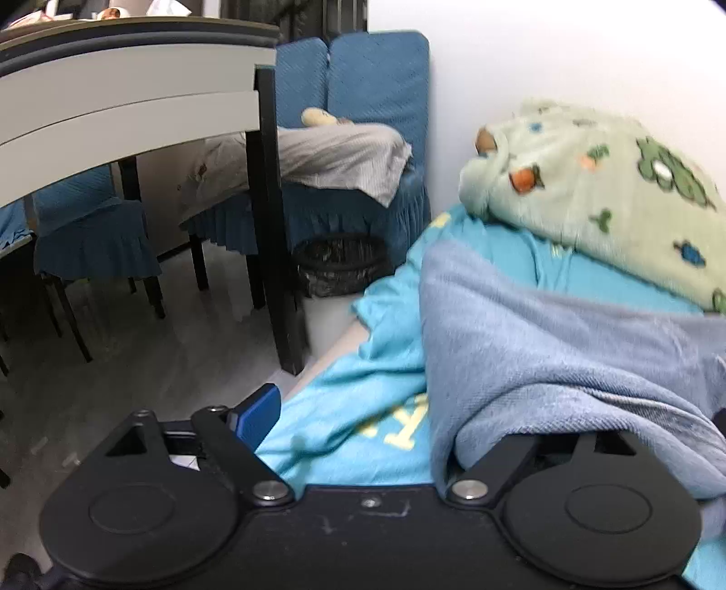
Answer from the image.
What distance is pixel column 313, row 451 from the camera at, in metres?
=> Its depth is about 0.174 metres.
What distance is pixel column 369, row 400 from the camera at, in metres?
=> Its depth is about 0.197 metres.
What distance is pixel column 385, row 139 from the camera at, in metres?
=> Its depth is about 0.660 metres.
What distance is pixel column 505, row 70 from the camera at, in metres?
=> Its depth is about 0.781 metres.
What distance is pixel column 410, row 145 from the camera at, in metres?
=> Its depth is about 0.863 metres.
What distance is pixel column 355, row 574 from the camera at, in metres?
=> Its depth is about 0.039 metres.
